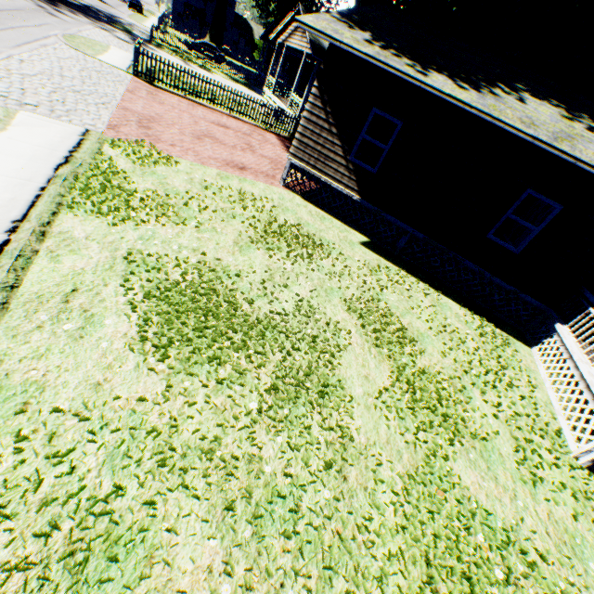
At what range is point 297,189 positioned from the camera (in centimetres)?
1176

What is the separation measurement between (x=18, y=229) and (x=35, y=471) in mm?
3733

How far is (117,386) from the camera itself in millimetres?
3482

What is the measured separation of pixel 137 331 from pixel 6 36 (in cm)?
1619

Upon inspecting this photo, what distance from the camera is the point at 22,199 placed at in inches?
200

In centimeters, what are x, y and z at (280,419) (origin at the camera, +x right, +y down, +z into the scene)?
(-22, 164, 395)

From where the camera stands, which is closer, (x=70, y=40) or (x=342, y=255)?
(x=342, y=255)

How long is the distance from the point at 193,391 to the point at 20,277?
2831 millimetres

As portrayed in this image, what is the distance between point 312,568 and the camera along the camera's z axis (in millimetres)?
2930

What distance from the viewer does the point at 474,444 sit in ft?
16.7

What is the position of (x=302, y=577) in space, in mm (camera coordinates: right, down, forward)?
(49, 2688, 2844)

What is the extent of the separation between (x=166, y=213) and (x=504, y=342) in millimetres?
9706

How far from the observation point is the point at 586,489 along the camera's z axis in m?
5.32

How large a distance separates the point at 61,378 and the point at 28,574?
5.62 feet

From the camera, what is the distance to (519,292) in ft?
30.6

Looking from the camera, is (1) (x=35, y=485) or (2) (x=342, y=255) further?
(2) (x=342, y=255)

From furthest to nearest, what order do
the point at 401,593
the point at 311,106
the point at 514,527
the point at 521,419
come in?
the point at 311,106
the point at 521,419
the point at 514,527
the point at 401,593

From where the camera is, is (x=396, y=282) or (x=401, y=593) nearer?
(x=401, y=593)

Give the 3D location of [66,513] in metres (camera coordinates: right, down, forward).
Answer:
(-1.97, 1.85, 2.54)

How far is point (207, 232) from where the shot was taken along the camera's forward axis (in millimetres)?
6805

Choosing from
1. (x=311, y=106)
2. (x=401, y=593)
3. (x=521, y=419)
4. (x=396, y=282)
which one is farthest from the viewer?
(x=311, y=106)

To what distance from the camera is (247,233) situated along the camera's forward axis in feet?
24.7

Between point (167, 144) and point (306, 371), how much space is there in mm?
9288
